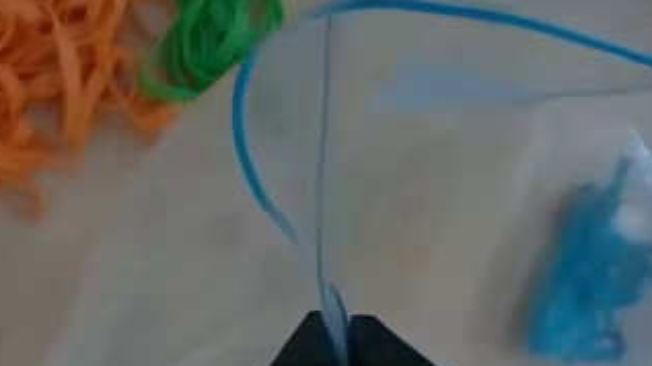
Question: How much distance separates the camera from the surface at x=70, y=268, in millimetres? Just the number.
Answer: 270

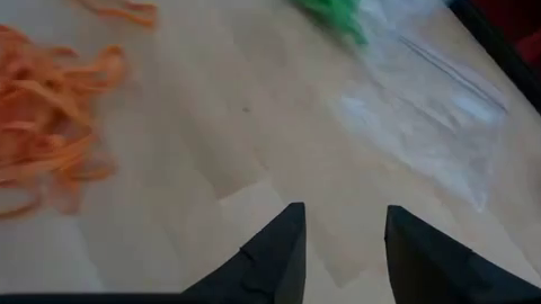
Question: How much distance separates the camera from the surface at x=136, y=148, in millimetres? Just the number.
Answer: 273

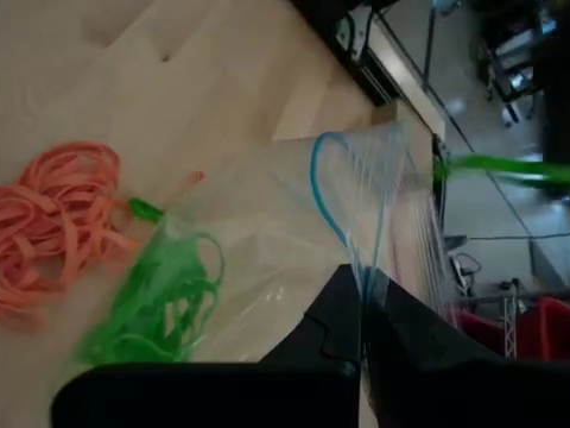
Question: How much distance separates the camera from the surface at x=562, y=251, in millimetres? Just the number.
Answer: 4201

